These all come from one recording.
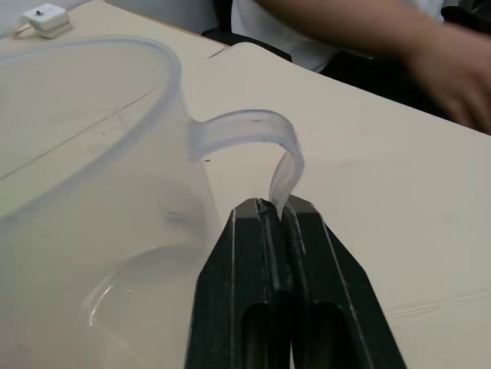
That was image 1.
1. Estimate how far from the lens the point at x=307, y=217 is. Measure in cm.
7
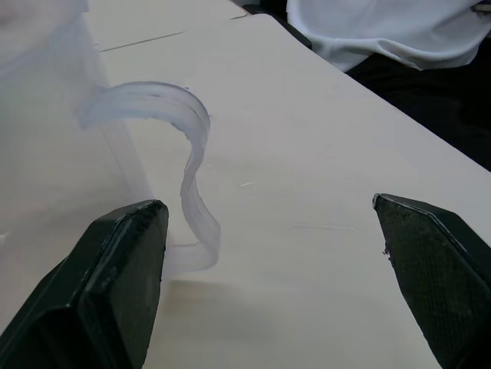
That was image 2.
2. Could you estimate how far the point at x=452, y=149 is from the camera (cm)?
18
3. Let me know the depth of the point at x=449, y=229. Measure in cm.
7
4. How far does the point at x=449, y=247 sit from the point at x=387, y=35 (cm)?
50
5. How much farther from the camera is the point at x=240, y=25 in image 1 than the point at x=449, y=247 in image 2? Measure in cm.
45
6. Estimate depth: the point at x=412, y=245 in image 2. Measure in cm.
8
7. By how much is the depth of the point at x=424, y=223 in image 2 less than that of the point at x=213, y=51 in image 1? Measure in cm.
25
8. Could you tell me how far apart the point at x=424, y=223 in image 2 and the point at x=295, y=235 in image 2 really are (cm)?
6
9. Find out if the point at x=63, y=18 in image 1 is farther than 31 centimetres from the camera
yes
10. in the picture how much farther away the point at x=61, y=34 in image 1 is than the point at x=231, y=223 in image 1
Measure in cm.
34
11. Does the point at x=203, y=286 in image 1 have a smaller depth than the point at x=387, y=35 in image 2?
yes
